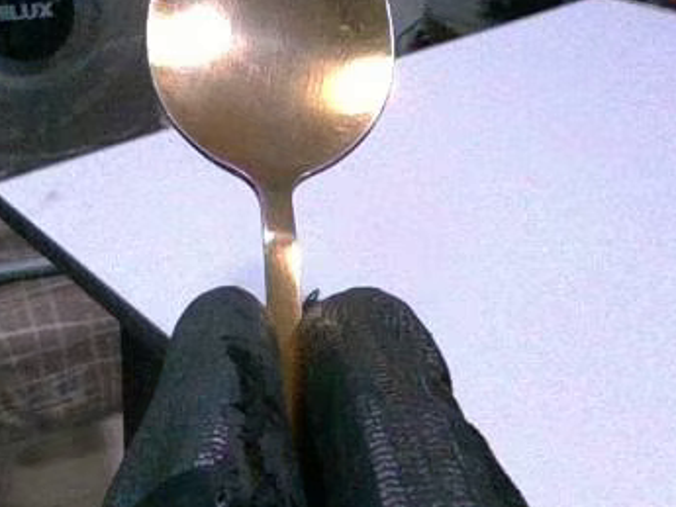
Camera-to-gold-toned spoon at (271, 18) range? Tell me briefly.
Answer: I'd say 12.5 cm.
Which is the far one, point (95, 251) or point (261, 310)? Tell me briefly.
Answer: Point (95, 251) sits farther back.
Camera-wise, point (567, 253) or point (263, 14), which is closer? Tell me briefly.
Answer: Point (263, 14) sits closer.
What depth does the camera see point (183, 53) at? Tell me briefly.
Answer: Roughly 12.3 cm from the viewpoint.
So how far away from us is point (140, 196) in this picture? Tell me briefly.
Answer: Its depth is about 43.6 cm.
